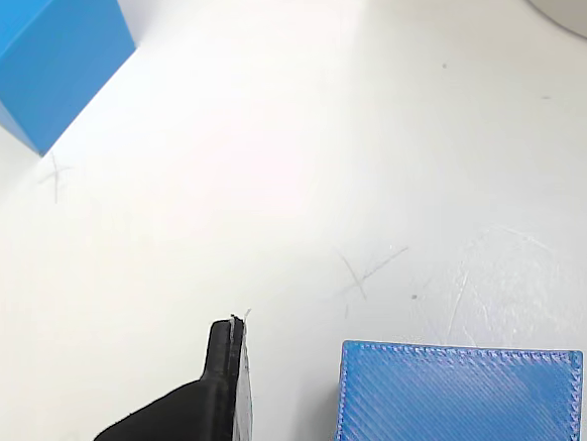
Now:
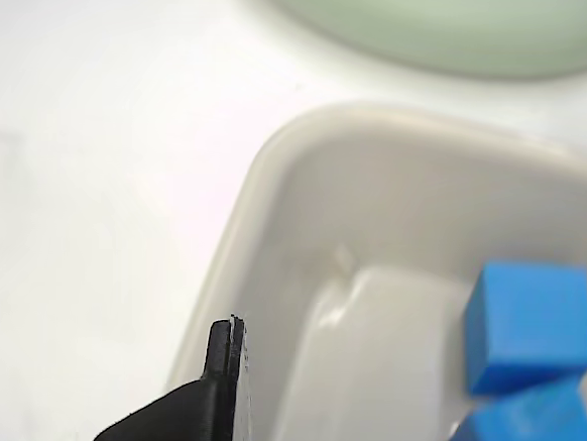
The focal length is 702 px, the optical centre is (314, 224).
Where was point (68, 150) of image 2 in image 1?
out of view
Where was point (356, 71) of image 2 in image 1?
out of view
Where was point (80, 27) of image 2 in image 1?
out of view
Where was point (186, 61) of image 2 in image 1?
out of view
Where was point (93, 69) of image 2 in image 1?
out of view
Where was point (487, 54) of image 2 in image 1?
out of view
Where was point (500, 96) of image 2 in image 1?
out of view
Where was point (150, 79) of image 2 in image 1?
out of view
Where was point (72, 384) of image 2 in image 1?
out of view
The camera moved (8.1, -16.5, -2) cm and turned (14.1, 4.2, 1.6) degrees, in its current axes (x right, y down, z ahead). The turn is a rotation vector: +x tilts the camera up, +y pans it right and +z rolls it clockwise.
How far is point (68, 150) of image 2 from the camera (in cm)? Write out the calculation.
Match in image 1: out of view, so can't triangulate
Depth ~ 33.6 cm
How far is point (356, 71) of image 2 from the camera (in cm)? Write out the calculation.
Match in image 1: out of view, so can't triangulate
Depth ~ 35.7 cm
